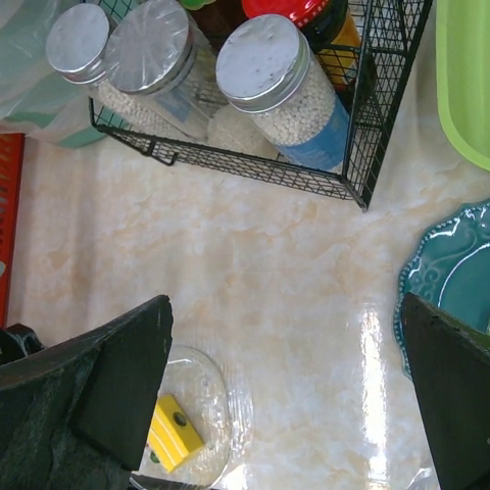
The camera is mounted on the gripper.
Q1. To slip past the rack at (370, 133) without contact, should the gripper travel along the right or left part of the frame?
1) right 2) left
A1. 2

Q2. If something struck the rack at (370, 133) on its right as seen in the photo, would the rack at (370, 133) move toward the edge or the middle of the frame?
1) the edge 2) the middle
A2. 2

